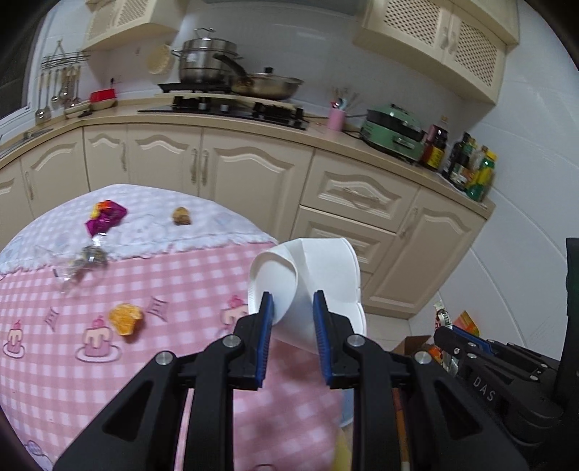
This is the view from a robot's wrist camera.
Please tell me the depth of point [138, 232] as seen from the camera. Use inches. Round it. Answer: ~10 inches
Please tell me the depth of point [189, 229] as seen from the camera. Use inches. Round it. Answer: ~12 inches
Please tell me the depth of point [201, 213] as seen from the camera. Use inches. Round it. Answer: ~13 inches
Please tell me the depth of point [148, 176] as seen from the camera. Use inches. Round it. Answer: ~32 inches
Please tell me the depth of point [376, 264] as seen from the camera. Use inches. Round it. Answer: ~37 inches
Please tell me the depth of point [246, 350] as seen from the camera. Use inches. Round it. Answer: ~3 inches
